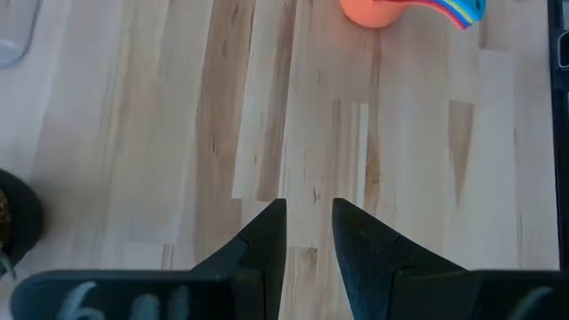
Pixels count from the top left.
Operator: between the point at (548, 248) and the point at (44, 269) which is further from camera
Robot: point at (548, 248)
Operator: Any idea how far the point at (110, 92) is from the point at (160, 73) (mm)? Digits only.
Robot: 50
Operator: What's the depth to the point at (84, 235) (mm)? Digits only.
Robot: 254
